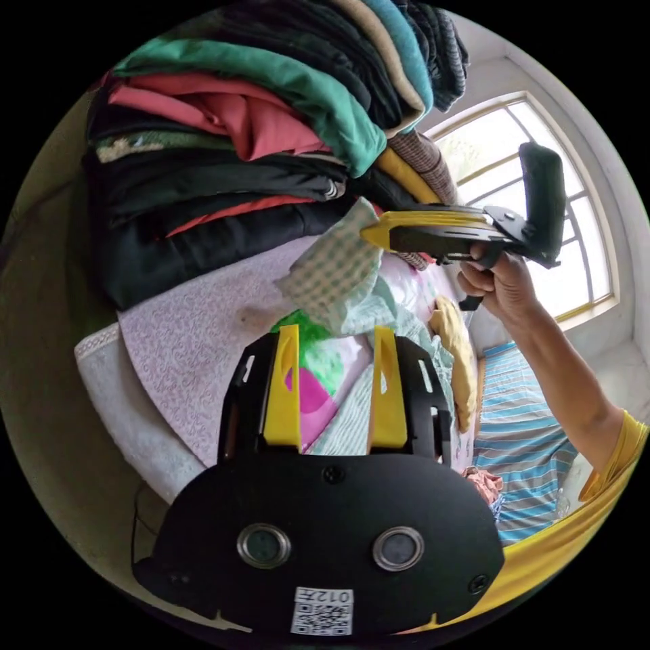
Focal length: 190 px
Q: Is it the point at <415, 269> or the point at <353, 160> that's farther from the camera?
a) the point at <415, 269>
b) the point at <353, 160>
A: a) the point at <415, 269>
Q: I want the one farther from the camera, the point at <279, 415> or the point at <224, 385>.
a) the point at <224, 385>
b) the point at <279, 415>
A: a) the point at <224, 385>
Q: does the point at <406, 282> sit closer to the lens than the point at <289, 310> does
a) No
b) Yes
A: a) No
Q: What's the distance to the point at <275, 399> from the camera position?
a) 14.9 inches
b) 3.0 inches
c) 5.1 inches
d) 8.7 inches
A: b) 3.0 inches
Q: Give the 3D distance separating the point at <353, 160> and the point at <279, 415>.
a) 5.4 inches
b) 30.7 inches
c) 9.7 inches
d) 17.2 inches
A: d) 17.2 inches
